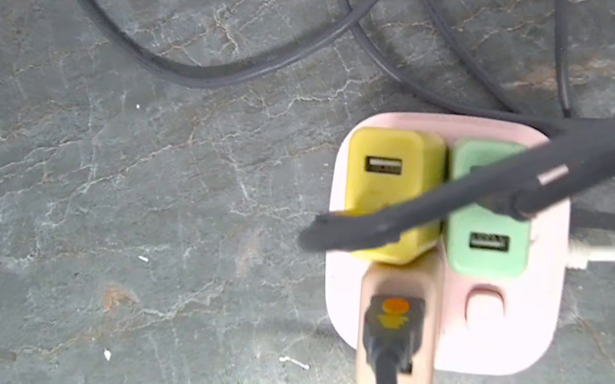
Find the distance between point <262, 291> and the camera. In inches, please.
Maybe 10.3 in.
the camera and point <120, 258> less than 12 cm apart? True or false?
false
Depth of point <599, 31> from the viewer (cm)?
Point <599, 31> sits about 19.9 cm away.
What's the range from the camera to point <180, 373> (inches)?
It's 11.1 in away.
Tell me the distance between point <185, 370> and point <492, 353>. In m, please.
Best guess: 0.160 m.
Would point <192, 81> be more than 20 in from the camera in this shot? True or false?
false
